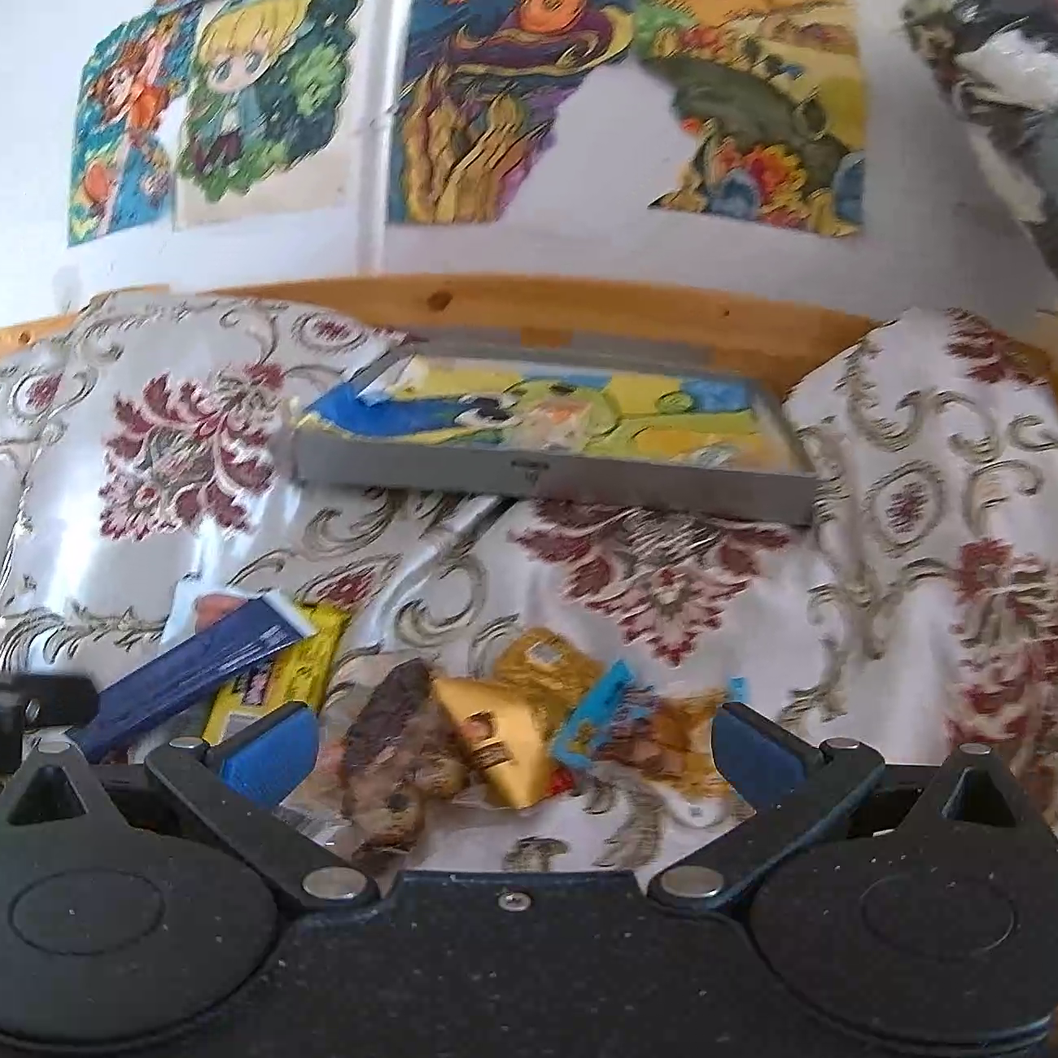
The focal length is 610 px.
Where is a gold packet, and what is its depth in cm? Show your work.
Position in the image: (496, 725)
Edge pixels: (473, 680), (538, 801)
Size in the image = sqrt((538 - 473)^2 + (801 - 680)^2) = 137 px
Physical size: about 5.6 cm
Depth = focal length * physical size / size in the image = 610 * 5.6 / 137 = 24.9 cm
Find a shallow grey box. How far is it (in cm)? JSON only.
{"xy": [329, 456], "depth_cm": 40.0}
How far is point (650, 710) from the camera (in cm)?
27.2
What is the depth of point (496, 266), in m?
0.619
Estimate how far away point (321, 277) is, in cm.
64.9
